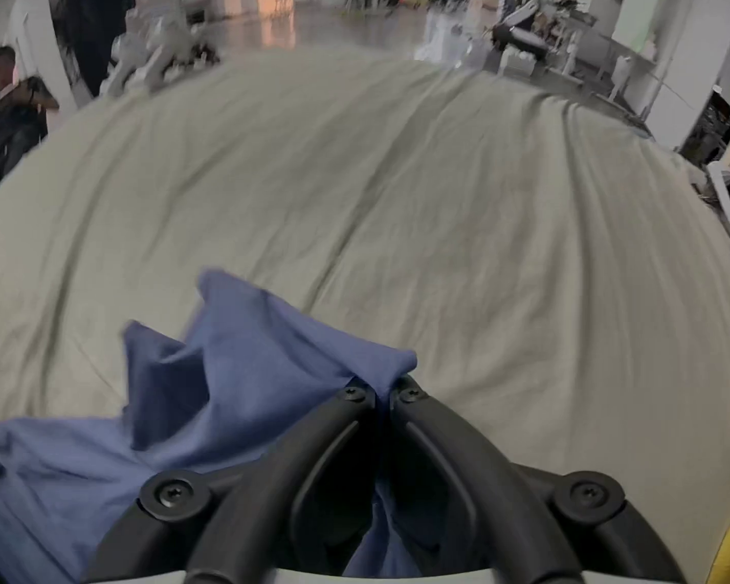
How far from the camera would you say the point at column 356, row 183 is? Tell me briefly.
Close to 25.8 centimeters.
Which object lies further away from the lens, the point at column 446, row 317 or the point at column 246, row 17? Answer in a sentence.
The point at column 246, row 17 is further away.
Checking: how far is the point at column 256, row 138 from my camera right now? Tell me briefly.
Approximately 30.3 centimeters.
